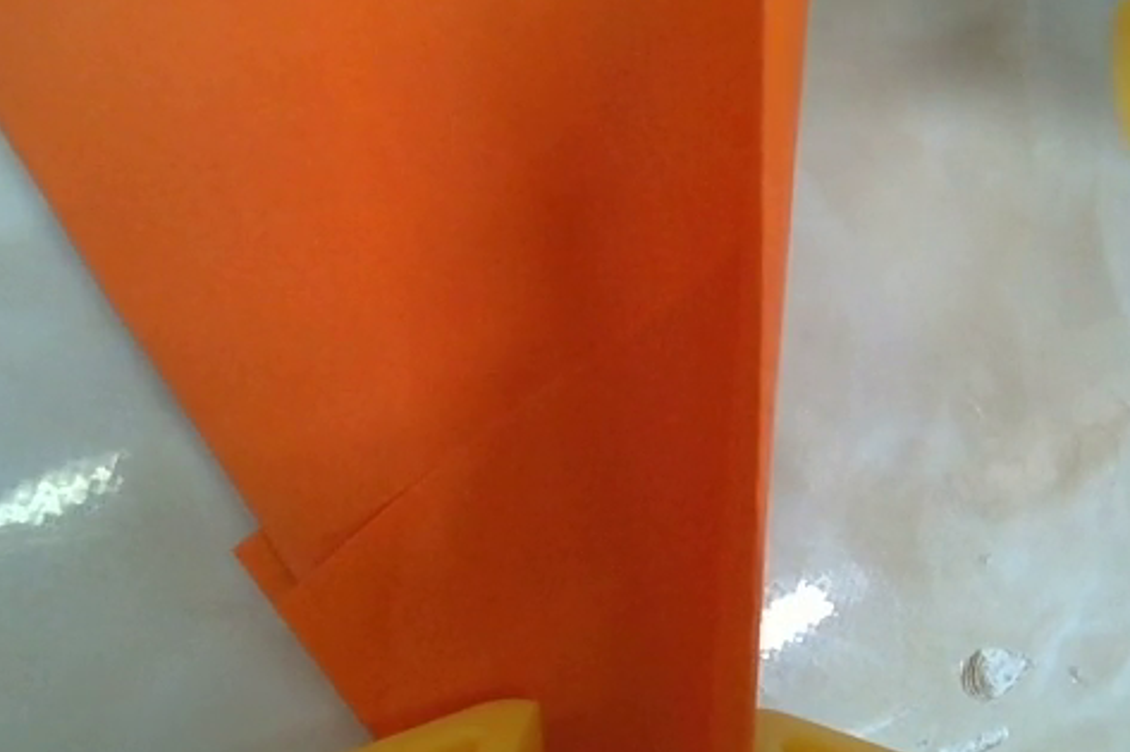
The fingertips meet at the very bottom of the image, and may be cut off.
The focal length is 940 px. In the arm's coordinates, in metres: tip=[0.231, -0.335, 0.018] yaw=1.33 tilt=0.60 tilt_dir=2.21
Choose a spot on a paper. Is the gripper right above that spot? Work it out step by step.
Paper: pixel (498, 256)
Going straight down, the gripper lands at: (632, 749)
Offset right in the picture ~ -0.013 m
Offset up in the picture ~ 0.048 m
Picture right, in the arm's axes = (cos(yaw), sin(yaw)) = (cos(1.33), sin(1.33)) = (0.238, 0.971)
Picture up, in the arm's axes = (-sin(yaw), cos(yaw)) = (-0.971, 0.238)
Move = offset right * picture right + offset up * picture up = -0.013 * (0.238, 0.971) + 0.048 * (-0.971, 0.238) = (-0.050, -0.001) m
Target = tip + move = (0.231, -0.335) + (-0.050, -0.001) = (0.181, -0.336) m
Distance to move = sqrt((-0.050)**2 + (-0.001)**2) = 0.050 m
Lined up (within 0.02 m)? 0.050 >= 0.02, so no
